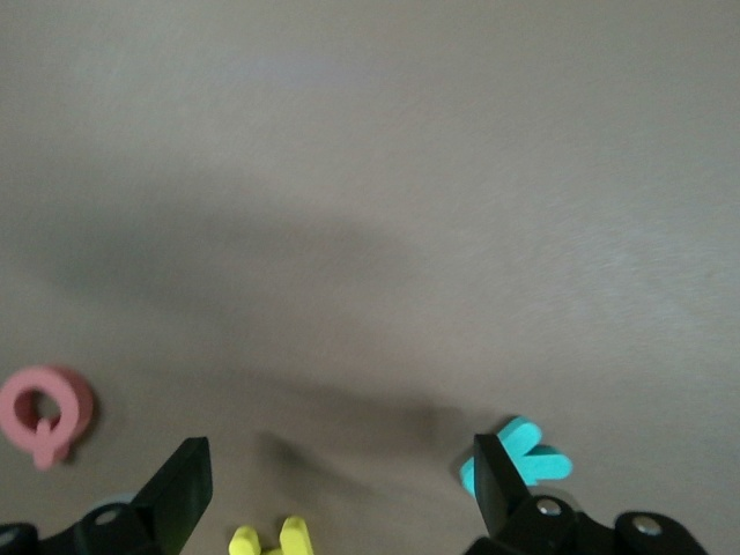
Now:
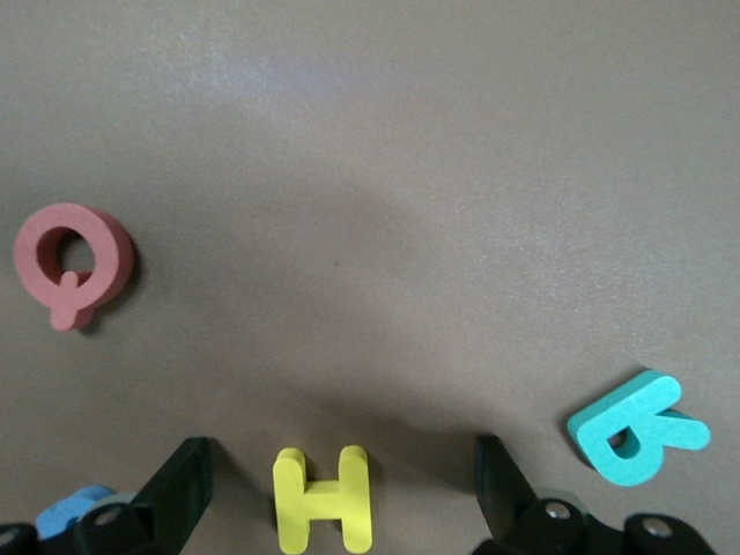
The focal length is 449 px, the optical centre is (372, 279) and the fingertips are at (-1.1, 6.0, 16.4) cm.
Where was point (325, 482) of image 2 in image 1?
[271, 550]
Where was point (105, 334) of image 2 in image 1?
[81, 461]
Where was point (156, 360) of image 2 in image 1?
[125, 474]
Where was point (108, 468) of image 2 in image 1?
out of view
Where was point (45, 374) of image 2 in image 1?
[38, 502]
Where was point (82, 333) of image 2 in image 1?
[62, 464]
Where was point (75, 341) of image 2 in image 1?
[57, 473]
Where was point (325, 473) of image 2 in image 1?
[272, 541]
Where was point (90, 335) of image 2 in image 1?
[69, 464]
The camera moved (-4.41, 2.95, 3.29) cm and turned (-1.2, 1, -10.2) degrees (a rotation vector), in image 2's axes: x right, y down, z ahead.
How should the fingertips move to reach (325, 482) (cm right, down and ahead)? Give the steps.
In image 1: (271, 550)
Lens distortion: small
Corrected for the turn = (271, 550) rotated by (1.2, -1, 10.2) degrees = (219, 516)
Disparity in x = 219 - 325 = -106 px
Pixels from centre = 219 - 372 = -153 px
Depth = (focal length · move right - pixels from centre · move ahead) / disparity = (449 · (-4.41) - (-153) · 3.29) / (-106) = (-1980.09 - (-503.37)) / (-106) = -1476.72 / (-106) = 13.9 cm
Right of the camera = (x - centre x) · depth / focal length = (325 - 372) · 13.9 / 449 = -1.5 cm
Down from the camera = (y - centre y) · depth / focal length = (482 - 279) · 13.9 / 449 = 6.3 cm
Offset = (right, down, depth) - fingertips = (-1.5, 6.3, 13.9) - (-1.1, 6.0, 16.4) = (-0.4, 0.3, -2.5) cm
Between the fingers? yes
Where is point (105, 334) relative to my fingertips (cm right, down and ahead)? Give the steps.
In image 1: (81, 461)
Lens distortion: small
Corrected for the turn = (81, 461) rotated by (1.2, -1, 10.2) degrees = (45, 397)
Disparity in y = 397 - 334 = 63 px
Pixels from centre = 397 - 279 = 118 px
Depth = (focal length · move down - pixels from centre · move ahead) / disparity = (449 · 2.95 - 118 · 3.29) / 63 = (1324.55 - 388.22) / 63 = 936.33 / 63 = 14.9 cm
Right of the camera = (x - centre x) · depth / focal length = (105 - 372) · 14.9 / 449 = -8.9 cm
Down from the camera = (y - centre y) · depth / focal length = (334 - 279) · 14.9 / 449 = 1.8 cm
Offset = (right, down, depth) - fingertips = (-8.9, 1.8, 14.9) - (-1.1, 6.0, 16.4) = (-7.8, -4.2, -1.5) cm
Between the fingers? no
